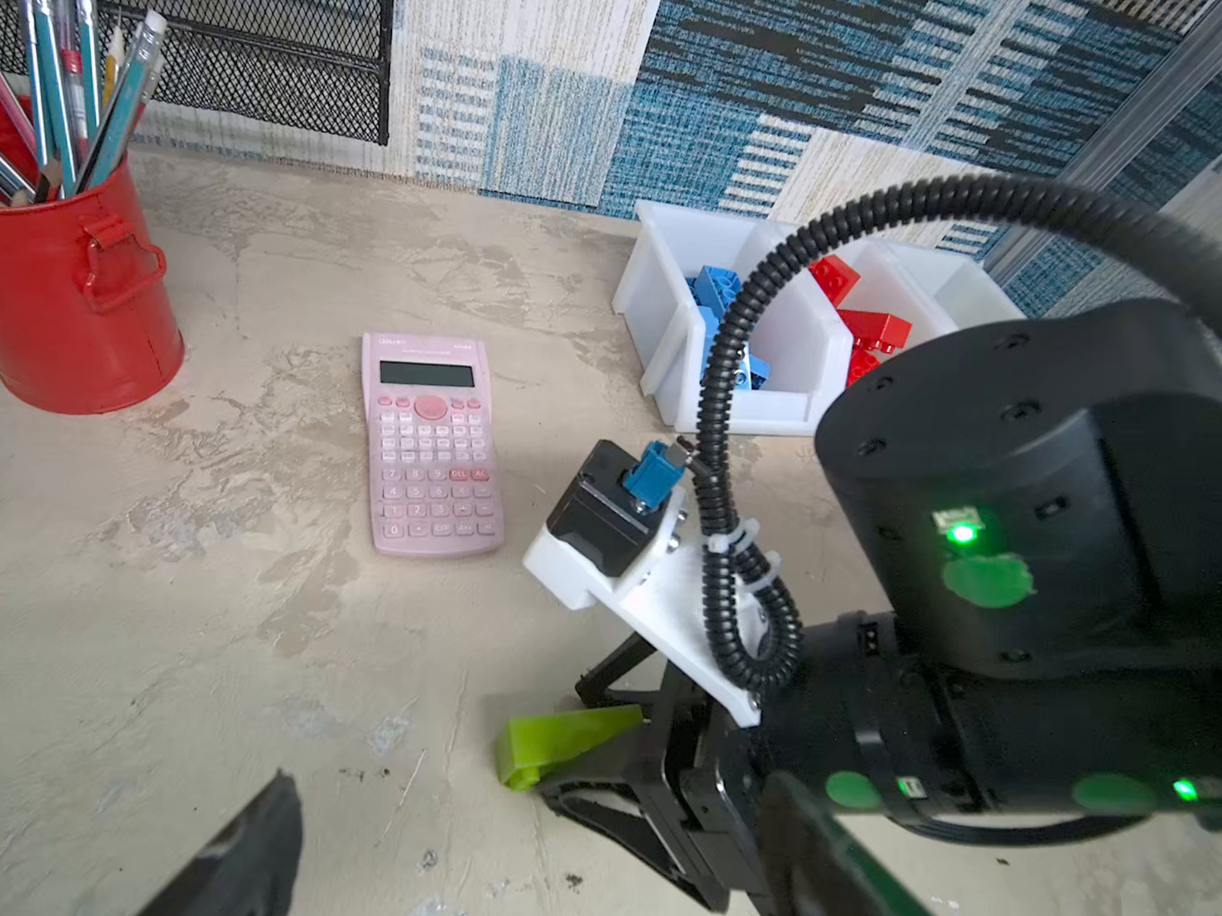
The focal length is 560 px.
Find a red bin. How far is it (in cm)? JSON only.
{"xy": [50, 274], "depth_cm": 25.0}
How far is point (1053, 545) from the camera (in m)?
0.110
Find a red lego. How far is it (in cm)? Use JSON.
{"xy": [839, 274], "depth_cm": 48.3}
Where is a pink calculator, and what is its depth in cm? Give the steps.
Location: (425, 378)
Opposite edges: (369, 448), (493, 440)
Size in the image = √((493 - 369)² + (448 - 440)²) = 124 px
Real size ≈ 7.4 cm
Depth = focal length × real size / size in the image = 560 × 7.4 / 124 = 33.4 cm
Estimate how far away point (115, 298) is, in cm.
27.2
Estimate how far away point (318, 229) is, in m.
0.453
